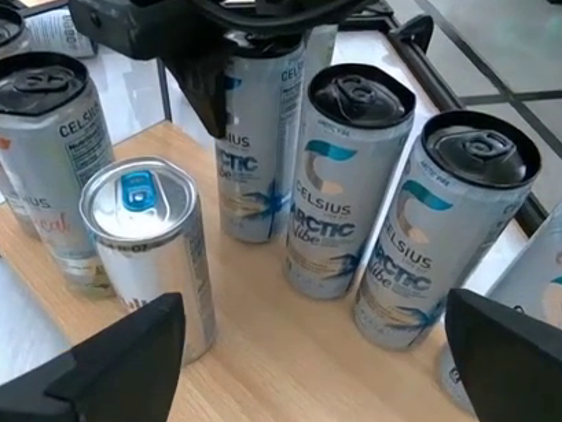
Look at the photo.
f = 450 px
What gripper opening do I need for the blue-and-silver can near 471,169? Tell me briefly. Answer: roughly 51 mm
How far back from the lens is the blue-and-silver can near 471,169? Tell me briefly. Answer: Estimated at 193 mm.
